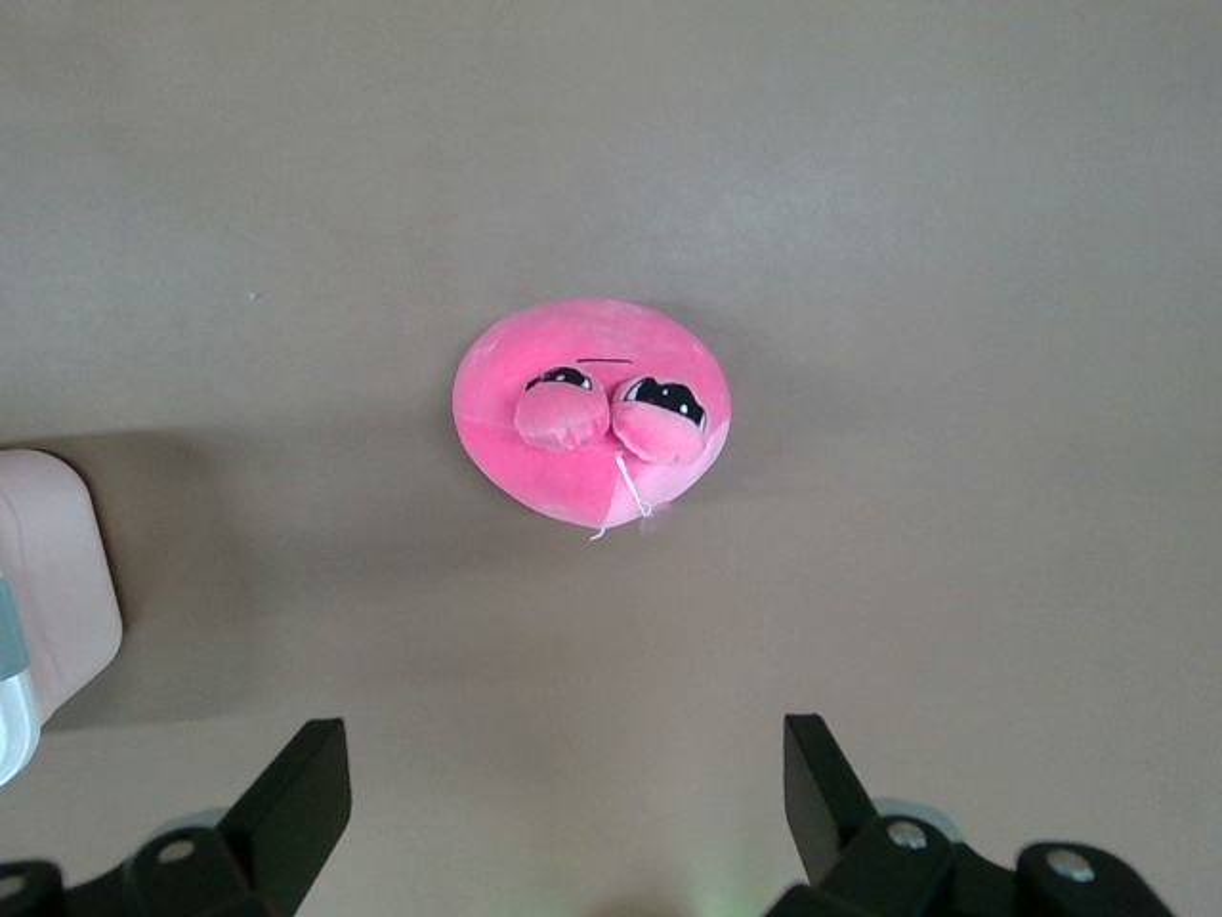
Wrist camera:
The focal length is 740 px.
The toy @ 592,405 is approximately 16 centimeters in width.
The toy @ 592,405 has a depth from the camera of 39 centimeters.
